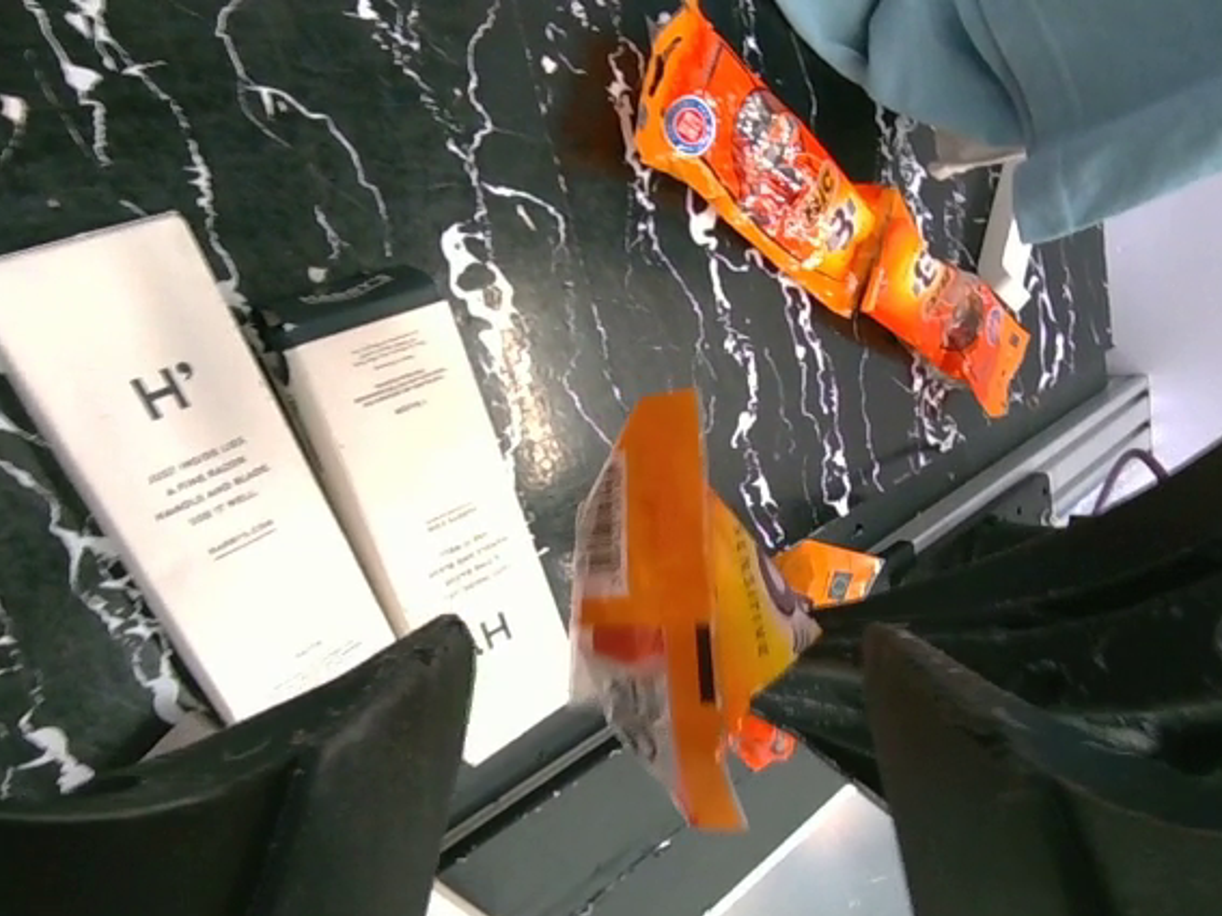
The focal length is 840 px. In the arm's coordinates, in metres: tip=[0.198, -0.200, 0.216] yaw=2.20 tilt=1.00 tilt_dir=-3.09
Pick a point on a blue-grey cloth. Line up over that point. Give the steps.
Blue-grey cloth: pixel (1128, 98)
Spot straight below the gripper: (673, 634)
Gap right in the picture ≈ 0.311 m
Gap up in the picture ≈ 0.196 m
Picture right, in the arm's axes = (cos(yaw), sin(yaw)) = (cos(2.20), sin(2.20)) = (-0.589, 0.808)
Picture up, in the arm's axes = (-sin(yaw), cos(yaw)) = (-0.808, -0.589)
Move = gap right × picture right + gap up × picture up = 0.311 × (-0.589, 0.808) + 0.196 × (-0.808, -0.589) = (-0.342, 0.136) m
Goal = tip + move = (0.198, -0.200) + (-0.342, 0.136) = (-0.144, -0.064) m
Distance to move = √((-0.342)² + 0.136²) = 0.368 m
Lined up already (within 0.02 m)? 0.368 ≥ 0.02, so no
